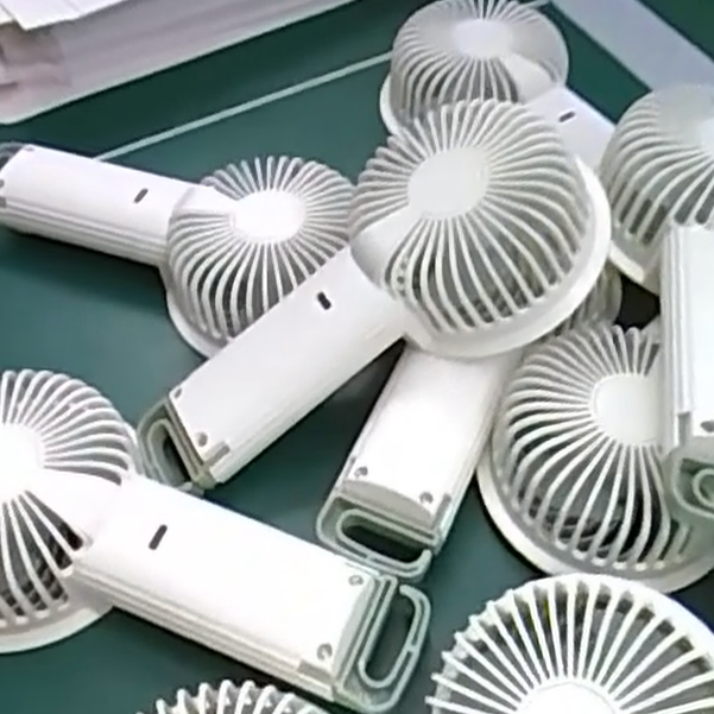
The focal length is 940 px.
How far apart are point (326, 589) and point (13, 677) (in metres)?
0.110

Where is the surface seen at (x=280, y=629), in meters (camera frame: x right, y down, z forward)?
(-0.022, 0.080, 0.281)

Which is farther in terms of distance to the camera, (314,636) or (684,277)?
(684,277)

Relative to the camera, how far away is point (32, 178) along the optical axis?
1.308 ft

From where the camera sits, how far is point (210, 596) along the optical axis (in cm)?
28.9

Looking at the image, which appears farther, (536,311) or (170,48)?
(170,48)

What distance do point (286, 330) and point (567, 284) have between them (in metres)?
0.098

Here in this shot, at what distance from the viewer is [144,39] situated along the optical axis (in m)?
0.468

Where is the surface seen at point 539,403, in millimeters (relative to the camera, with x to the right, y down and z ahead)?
(61, 15, 314)

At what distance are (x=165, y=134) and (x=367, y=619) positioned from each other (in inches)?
10.45

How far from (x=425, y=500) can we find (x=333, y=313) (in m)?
0.071

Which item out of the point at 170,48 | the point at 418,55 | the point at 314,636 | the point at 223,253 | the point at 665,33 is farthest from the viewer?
the point at 665,33

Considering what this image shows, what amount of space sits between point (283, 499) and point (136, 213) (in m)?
0.134

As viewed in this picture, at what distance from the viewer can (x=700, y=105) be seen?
33.7 cm

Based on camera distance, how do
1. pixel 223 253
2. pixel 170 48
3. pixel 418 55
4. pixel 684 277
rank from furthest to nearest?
pixel 170 48, pixel 418 55, pixel 223 253, pixel 684 277

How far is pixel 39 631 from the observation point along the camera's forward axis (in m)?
0.312

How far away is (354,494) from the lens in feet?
1.016

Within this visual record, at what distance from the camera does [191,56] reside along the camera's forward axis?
0.490 m

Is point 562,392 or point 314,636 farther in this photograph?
point 562,392

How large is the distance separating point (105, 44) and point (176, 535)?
0.268m

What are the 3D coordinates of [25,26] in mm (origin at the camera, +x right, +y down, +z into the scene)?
(-158, -158, 443)

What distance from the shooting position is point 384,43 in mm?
463

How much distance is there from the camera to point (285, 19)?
500 mm
